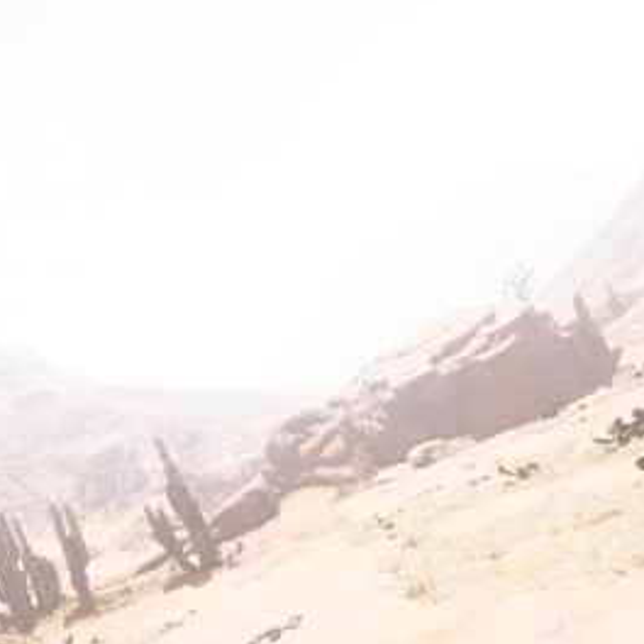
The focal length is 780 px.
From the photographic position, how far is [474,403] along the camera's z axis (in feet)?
96.1

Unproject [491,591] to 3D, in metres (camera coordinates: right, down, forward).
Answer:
(1.51, 2.57, 7.57)

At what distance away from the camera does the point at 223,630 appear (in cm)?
1056

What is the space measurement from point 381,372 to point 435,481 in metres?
13.2

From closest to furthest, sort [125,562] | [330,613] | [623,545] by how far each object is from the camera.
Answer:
[623,545] < [330,613] < [125,562]

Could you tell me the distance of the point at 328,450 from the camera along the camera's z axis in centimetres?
3190

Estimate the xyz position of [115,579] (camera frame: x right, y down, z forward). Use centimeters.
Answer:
(-786, 999, 2808)

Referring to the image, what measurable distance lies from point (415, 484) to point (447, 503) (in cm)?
685

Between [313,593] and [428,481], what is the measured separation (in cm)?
985

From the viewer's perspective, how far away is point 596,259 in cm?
8644

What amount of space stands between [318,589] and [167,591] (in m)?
9.31

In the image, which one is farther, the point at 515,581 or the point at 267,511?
the point at 267,511

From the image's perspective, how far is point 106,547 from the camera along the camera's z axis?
43.2 m

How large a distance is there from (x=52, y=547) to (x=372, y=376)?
33.4 m

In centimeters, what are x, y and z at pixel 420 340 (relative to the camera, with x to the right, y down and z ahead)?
(379, 109, 3480)

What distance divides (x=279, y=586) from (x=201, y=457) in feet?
174

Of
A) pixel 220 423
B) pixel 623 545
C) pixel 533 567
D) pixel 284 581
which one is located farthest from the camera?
pixel 220 423

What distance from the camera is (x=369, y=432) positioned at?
29824mm

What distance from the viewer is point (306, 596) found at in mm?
10840

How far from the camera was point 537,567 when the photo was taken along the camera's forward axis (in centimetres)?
781

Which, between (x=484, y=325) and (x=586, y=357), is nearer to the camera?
(x=586, y=357)

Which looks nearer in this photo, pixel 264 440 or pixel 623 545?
pixel 623 545

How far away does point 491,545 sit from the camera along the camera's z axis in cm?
897
